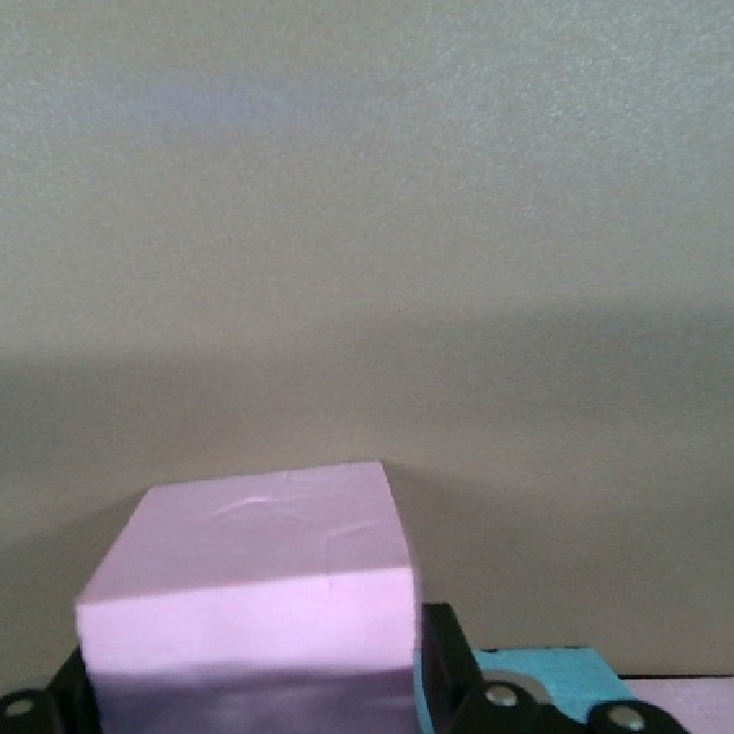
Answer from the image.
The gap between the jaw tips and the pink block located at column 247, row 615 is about 48 mm.
